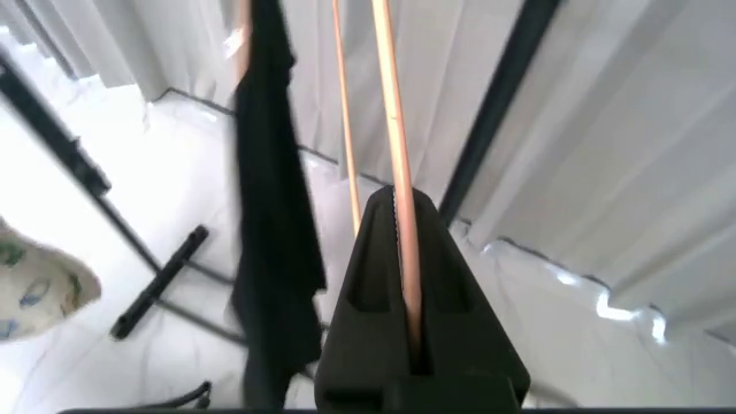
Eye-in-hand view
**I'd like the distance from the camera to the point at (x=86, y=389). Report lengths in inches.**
About 38.6 inches from the camera.

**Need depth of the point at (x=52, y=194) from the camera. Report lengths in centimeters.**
Its depth is about 130.1 centimeters.

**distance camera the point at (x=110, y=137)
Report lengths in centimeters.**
The camera is 147.0 centimeters from the point at (x=110, y=137).

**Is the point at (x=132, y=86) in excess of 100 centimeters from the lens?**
yes

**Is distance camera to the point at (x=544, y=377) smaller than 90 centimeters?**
no

